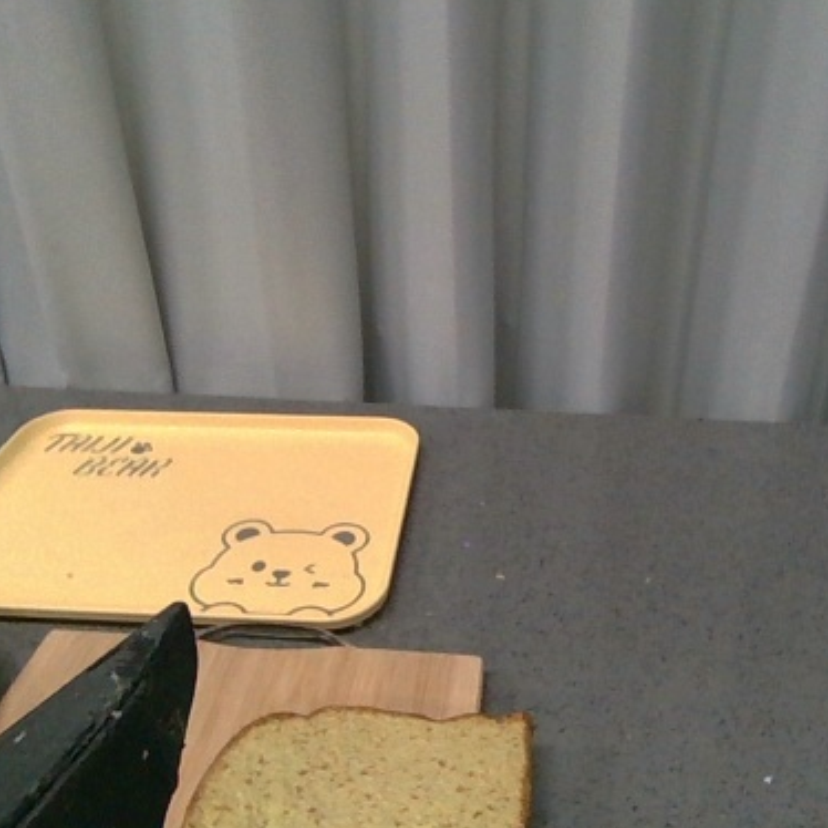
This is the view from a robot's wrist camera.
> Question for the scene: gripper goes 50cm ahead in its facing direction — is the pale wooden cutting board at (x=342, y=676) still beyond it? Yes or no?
No
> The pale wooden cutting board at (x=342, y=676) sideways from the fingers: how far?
3.0in left to line up with the pale wooden cutting board at (x=342, y=676).
